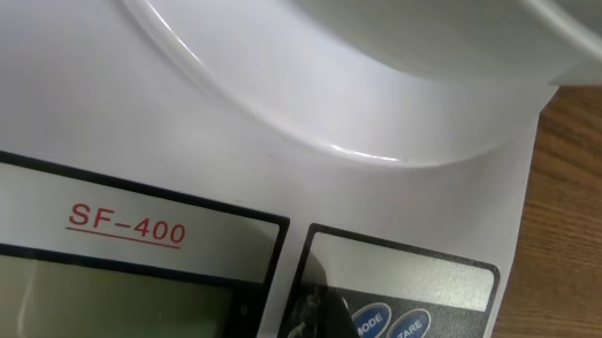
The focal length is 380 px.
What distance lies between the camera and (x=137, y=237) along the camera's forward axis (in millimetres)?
83

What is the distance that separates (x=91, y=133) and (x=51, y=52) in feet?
0.06

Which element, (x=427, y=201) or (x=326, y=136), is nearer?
(x=326, y=136)

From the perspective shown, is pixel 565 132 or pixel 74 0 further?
pixel 565 132

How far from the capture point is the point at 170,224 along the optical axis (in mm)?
85

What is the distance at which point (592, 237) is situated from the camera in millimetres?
165

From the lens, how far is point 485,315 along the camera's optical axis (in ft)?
0.38

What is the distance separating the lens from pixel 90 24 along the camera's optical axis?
0.258 ft

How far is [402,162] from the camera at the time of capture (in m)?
0.09

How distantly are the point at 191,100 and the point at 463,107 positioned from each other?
0.07 m

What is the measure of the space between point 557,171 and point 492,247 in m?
0.07

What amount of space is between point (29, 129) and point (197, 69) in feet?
0.11

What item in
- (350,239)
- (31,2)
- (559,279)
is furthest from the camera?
(559,279)

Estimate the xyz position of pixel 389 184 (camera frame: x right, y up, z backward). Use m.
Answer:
(0.025, -0.004, -0.102)

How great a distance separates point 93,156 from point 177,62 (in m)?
0.03

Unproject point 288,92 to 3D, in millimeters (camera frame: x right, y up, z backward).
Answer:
(-3, 16, -81)

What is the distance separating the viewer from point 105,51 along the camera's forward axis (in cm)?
8.0

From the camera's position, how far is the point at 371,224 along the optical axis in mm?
101

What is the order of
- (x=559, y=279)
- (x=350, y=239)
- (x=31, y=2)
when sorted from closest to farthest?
(x=31, y=2), (x=350, y=239), (x=559, y=279)

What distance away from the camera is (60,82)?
0.255 feet

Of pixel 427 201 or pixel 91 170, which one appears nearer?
pixel 91 170

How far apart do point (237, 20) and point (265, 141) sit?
0.03 meters

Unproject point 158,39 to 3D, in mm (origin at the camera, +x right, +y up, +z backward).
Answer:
(-28, 26, -77)
